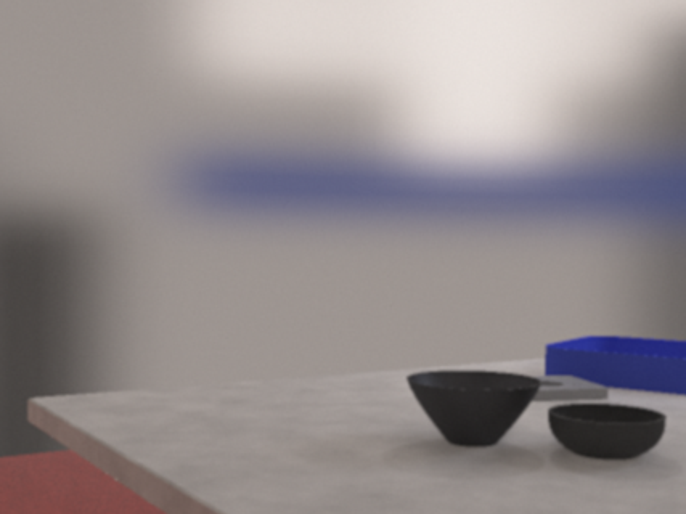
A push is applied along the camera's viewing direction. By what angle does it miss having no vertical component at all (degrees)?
1
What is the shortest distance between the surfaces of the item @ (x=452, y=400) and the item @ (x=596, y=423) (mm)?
17
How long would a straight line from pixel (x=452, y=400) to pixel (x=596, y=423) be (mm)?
131
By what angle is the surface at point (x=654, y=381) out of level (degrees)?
90
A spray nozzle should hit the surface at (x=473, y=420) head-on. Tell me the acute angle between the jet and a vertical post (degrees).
54
